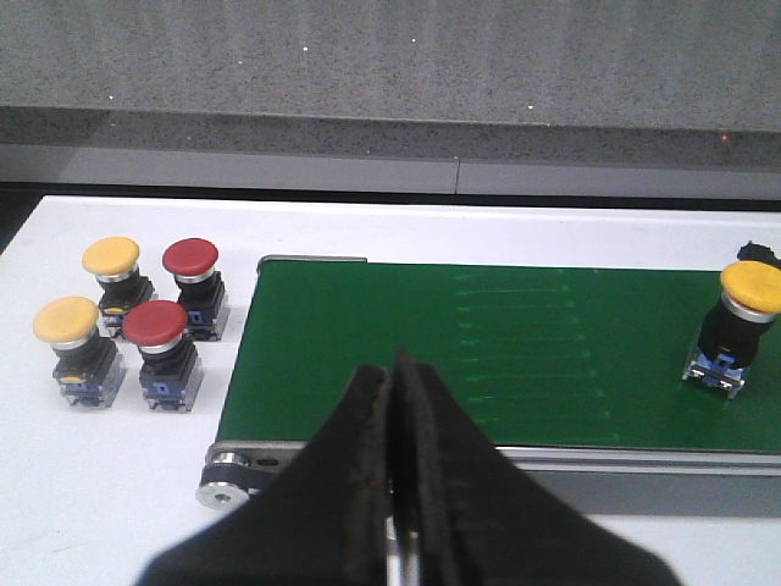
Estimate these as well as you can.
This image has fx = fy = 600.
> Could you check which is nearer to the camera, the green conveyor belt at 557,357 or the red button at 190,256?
The green conveyor belt
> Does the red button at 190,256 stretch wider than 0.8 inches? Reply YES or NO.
YES
